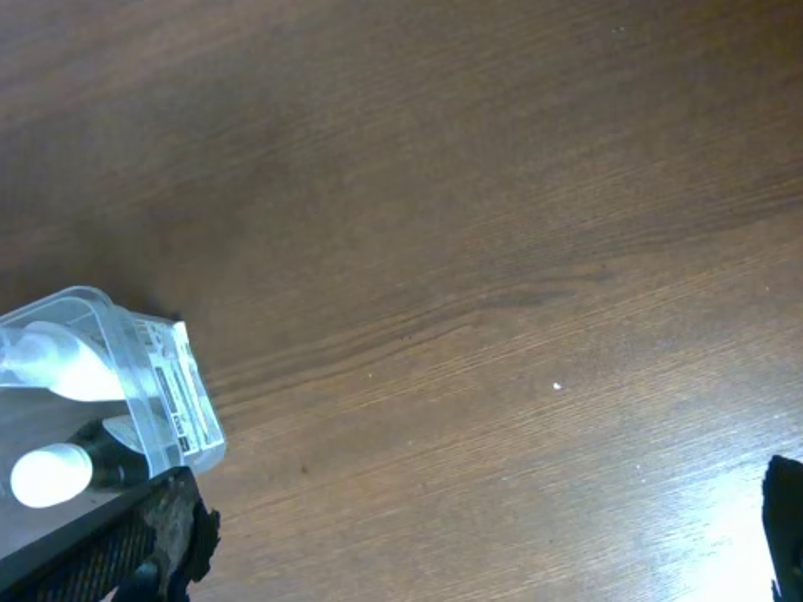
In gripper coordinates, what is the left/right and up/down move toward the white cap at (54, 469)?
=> Left by 21.5 centimetres, down by 12.9 centimetres.
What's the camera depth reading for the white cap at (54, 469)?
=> 28.4 centimetres.
